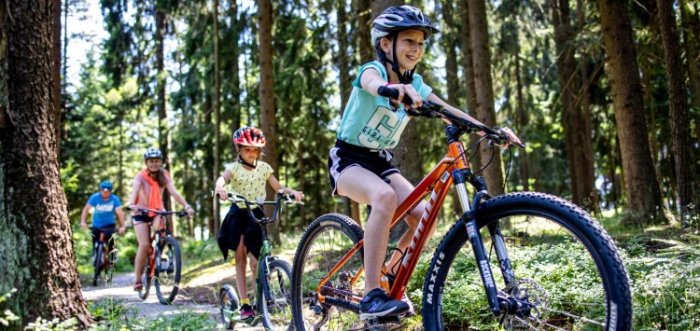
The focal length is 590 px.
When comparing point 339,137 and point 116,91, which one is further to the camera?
point 116,91

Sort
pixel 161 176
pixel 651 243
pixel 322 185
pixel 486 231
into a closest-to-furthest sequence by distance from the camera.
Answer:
pixel 486 231, pixel 651 243, pixel 161 176, pixel 322 185

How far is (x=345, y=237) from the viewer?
4.54 metres

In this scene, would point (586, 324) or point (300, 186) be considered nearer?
point (586, 324)

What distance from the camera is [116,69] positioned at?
24312 mm

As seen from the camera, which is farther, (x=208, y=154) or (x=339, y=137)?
(x=208, y=154)

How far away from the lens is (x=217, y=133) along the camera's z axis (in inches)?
686

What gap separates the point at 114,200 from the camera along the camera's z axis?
12.5 m

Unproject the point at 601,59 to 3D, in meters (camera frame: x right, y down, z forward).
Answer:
(7.11, -3.01, 16.69)

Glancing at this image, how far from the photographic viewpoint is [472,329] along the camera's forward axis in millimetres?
4758

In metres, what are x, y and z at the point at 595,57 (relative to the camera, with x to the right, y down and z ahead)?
(6.18, -2.73, 14.90)

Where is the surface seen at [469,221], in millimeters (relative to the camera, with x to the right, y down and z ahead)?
(645, 301, 3176)

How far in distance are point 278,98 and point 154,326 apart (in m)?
13.5

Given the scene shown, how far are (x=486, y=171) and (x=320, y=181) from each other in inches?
629

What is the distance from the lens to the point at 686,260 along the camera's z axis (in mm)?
4840

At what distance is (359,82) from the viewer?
3.67m

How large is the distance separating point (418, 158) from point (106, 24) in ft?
60.6

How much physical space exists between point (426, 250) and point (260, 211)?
2308 millimetres

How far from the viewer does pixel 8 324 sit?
398cm

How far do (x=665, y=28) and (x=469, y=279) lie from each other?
256 inches

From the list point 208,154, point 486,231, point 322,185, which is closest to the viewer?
point 486,231

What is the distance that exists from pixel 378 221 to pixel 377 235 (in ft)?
0.30

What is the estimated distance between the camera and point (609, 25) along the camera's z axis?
10312 millimetres
